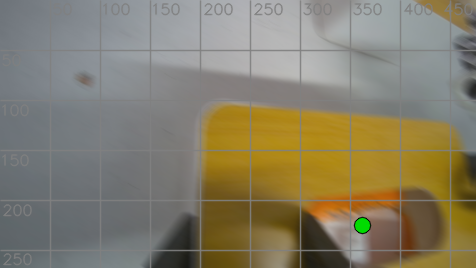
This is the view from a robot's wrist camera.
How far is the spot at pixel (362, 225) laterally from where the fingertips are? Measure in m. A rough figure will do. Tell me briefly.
0.07 m right, approximately.
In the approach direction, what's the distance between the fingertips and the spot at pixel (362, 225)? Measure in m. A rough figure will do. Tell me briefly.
About 0.01 m.
